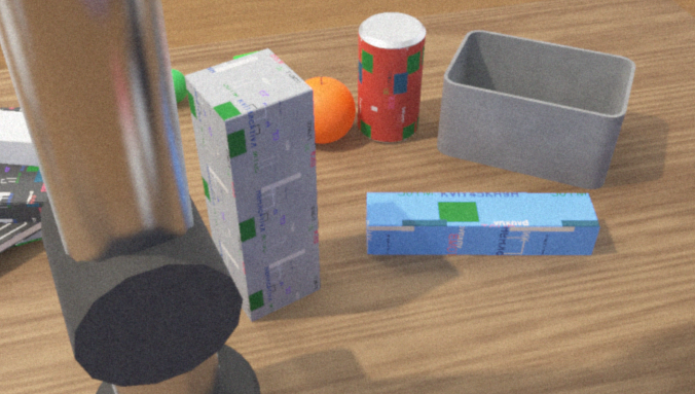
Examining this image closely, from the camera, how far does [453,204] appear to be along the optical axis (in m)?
0.673

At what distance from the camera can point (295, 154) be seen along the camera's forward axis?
0.535 meters

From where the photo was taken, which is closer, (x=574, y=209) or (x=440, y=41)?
(x=574, y=209)

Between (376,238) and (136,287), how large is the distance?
321 millimetres

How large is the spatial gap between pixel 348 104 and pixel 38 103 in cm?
47.0

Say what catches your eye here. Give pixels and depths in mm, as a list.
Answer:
- bin (531, 122): 720 mm
- box (480, 223): 654 mm

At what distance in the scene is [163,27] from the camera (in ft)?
1.083

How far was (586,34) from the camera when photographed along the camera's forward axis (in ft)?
3.167

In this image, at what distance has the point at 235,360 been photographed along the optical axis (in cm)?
55.0

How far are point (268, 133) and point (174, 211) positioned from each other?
14.3 cm

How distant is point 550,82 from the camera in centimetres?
80.7

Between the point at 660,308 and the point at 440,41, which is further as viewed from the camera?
the point at 440,41

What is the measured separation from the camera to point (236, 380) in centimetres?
53.7

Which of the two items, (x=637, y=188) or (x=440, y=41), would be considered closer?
(x=637, y=188)

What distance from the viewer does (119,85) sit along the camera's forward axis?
1.036 ft

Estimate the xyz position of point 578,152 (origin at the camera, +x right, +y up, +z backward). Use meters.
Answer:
(0.220, 0.042, -0.721)

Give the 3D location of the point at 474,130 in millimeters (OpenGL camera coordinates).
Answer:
(126, 67, -749)

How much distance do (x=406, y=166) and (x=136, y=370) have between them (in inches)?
16.62
